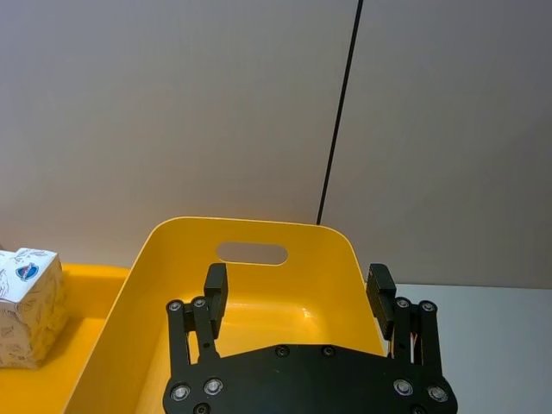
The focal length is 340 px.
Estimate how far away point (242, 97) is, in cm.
32.0
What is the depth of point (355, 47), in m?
0.296
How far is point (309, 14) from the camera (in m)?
0.281
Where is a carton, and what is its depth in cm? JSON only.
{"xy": [33, 314], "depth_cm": 29.2}
